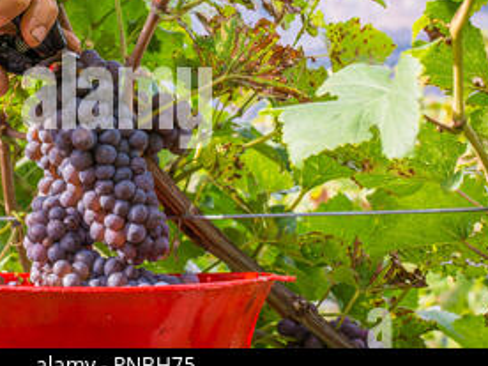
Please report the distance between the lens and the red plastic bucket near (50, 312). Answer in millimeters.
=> That's 723 millimeters.
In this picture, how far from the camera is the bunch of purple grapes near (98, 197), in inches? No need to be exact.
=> Around 32 inches.
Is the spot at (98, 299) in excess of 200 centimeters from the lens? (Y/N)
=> N.
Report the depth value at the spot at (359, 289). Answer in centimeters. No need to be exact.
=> The camera is 104 centimeters from the spot at (359, 289).
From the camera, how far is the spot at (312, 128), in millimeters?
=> It's 725 millimeters away.
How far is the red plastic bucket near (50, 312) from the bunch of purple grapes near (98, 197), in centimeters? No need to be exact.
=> I'd say 12 centimeters.
